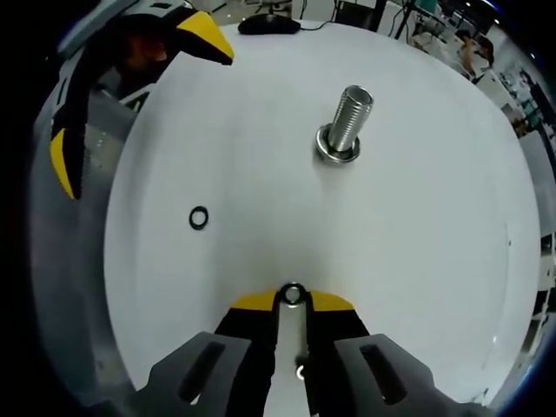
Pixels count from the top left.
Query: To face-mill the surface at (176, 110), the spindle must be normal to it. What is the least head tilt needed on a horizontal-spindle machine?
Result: roughly 90 deg
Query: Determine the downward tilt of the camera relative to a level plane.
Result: roughly 76 deg
